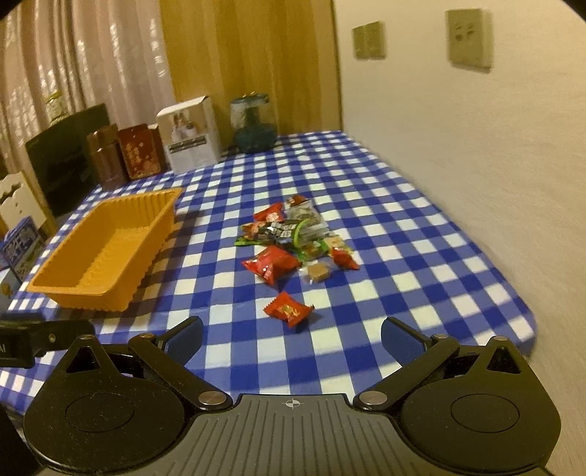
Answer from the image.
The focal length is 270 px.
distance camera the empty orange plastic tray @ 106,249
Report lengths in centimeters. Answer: around 44.9 centimeters
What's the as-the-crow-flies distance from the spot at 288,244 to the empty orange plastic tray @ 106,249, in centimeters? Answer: around 36.9 centimeters
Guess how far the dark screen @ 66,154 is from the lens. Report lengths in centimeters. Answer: around 73.3 centimeters
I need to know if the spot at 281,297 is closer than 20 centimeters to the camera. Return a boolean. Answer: false
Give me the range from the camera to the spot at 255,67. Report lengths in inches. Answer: around 26.5 inches
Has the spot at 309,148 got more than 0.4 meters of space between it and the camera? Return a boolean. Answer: true
